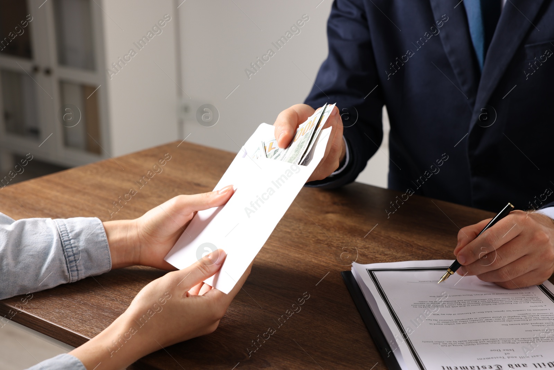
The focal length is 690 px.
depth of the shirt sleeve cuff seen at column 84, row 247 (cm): 80
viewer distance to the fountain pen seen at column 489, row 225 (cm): 79
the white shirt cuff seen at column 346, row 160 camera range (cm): 104
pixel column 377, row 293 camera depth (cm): 76
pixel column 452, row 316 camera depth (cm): 73
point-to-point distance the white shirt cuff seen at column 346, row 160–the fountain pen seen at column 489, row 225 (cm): 30
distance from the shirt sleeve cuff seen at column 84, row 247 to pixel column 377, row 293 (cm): 34
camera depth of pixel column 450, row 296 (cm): 77
